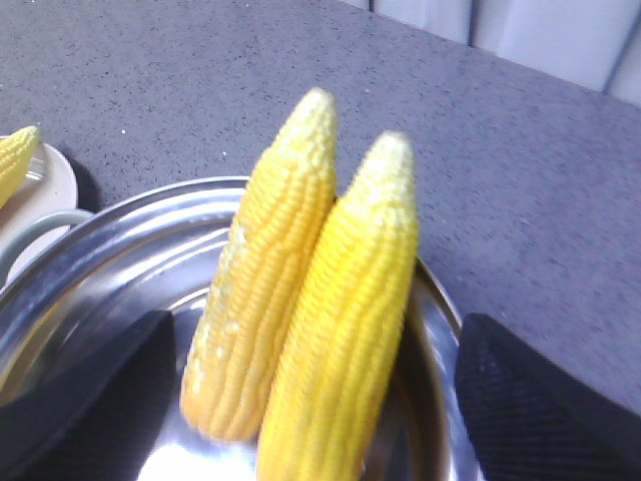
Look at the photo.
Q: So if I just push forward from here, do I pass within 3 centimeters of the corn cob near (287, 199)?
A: Yes
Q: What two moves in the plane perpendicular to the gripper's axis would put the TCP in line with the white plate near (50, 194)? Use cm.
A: left: 23.9 and down: 6.7
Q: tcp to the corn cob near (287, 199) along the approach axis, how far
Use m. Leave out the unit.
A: 0.098
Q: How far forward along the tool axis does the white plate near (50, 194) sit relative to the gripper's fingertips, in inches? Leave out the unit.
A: 13.0
